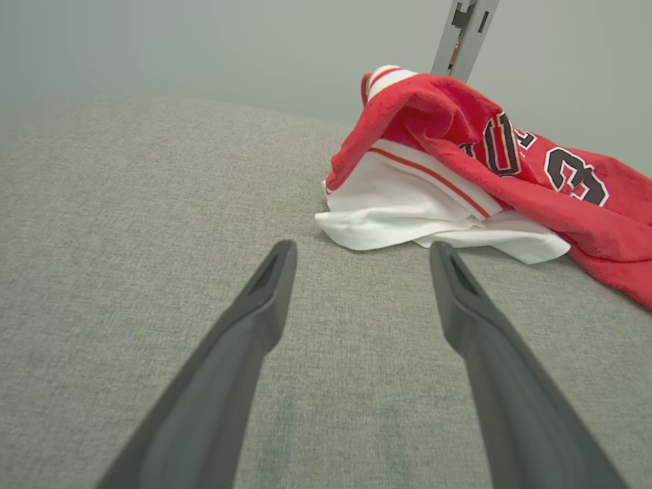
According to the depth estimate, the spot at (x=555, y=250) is 22.1 cm from the camera.
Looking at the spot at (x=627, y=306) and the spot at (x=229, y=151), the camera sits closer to the spot at (x=627, y=306).
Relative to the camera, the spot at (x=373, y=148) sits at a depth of 23.1 cm.
